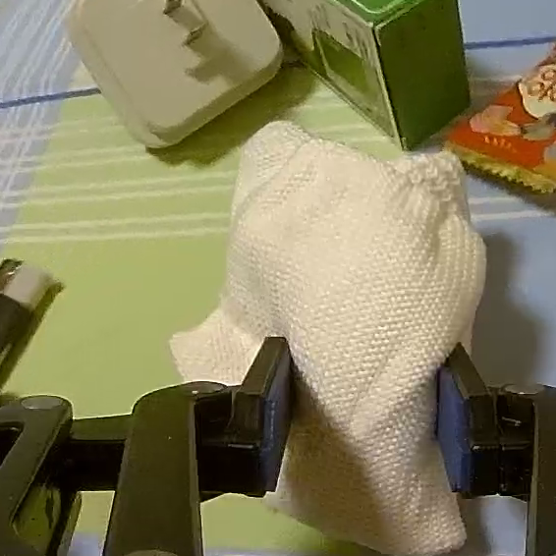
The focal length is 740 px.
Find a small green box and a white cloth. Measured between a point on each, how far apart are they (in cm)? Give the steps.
Small green box: pixel (367, 13), depth ≈ 20.3 cm
White cloth: pixel (357, 256), depth ≈ 13.0 cm
Offset across the image ≈ 6.1 cm
Depth offset = 20.3 - 13.0 = 7.3 cm
Distance = √(offset across the image² + depth offset²) = √(6.1² + 7.3²) = 9.5 cm
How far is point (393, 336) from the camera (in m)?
0.123
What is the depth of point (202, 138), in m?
0.265
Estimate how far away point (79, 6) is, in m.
0.233
